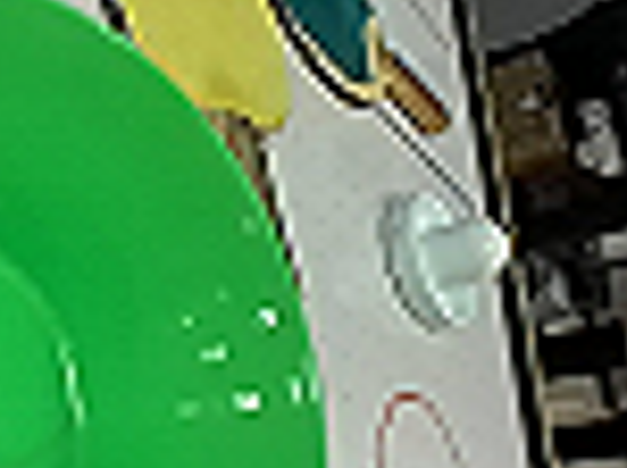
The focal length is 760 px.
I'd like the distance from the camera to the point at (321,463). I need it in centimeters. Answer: 24
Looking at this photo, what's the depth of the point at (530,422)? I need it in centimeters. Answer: 66
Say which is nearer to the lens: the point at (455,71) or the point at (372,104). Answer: point at (372,104)
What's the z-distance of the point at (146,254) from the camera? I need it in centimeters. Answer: 24
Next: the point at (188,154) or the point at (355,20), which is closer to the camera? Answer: point at (188,154)
